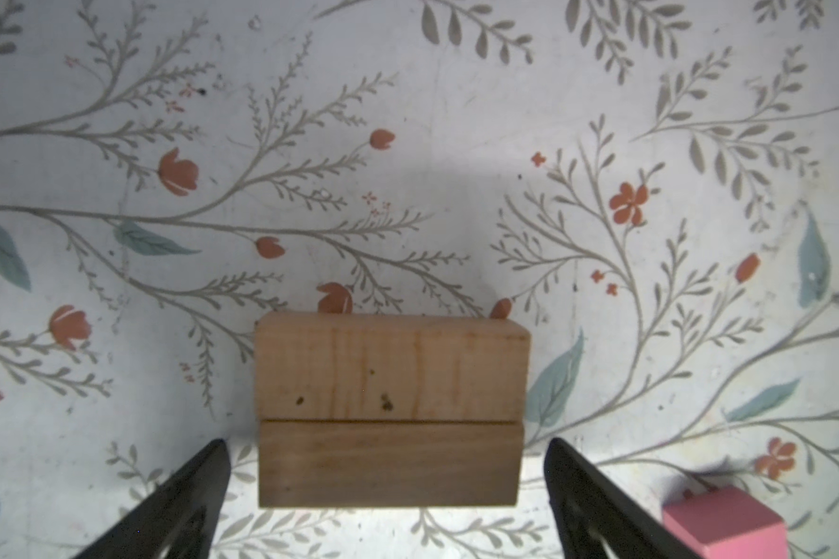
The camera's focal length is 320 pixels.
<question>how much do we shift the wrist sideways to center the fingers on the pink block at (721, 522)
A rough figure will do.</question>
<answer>It comes to 4 in right.</answer>
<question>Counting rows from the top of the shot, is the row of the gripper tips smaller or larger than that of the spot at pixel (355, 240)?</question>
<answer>The row number is larger for the gripper tips.</answer>
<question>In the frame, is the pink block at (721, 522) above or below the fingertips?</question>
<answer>The pink block at (721, 522) appears below the fingertips in the frame.</answer>
